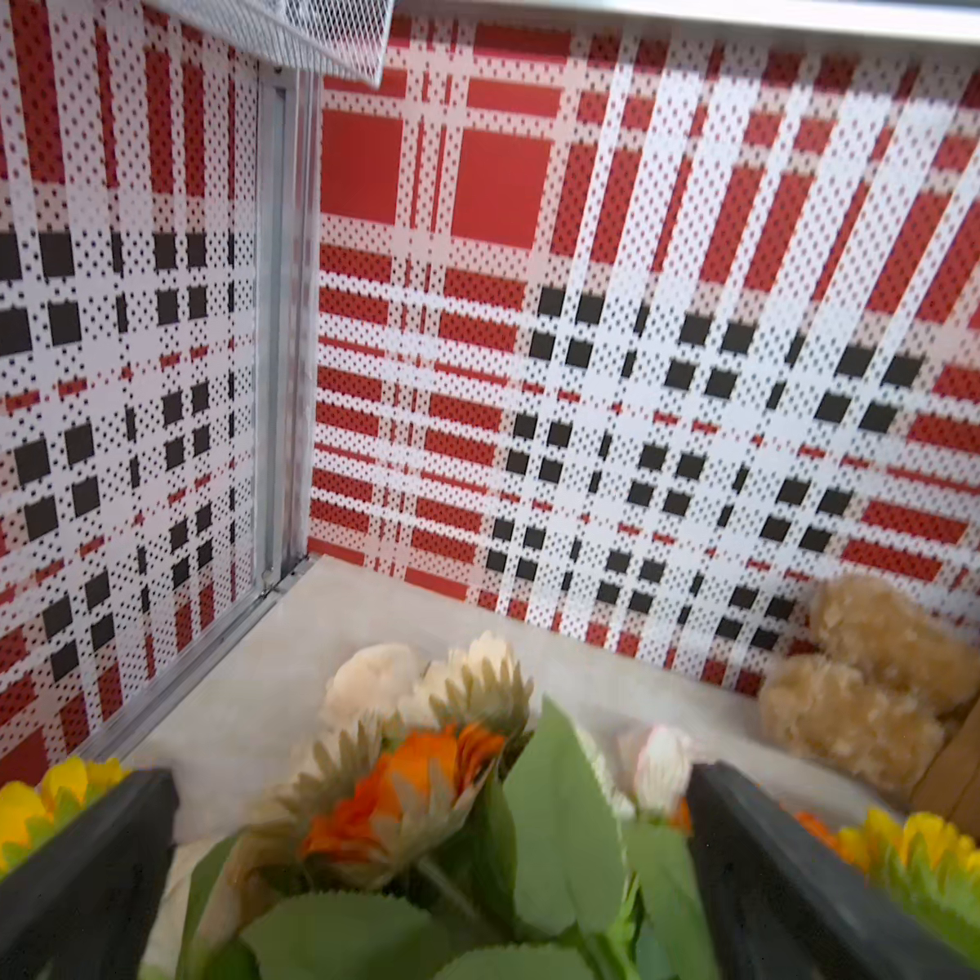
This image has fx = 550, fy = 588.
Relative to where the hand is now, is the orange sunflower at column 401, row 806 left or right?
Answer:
Left.
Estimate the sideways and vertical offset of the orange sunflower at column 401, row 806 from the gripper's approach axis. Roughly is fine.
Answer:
1 centimetre left and 14 centimetres down.
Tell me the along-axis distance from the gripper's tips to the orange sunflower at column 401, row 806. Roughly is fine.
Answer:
9 centimetres.
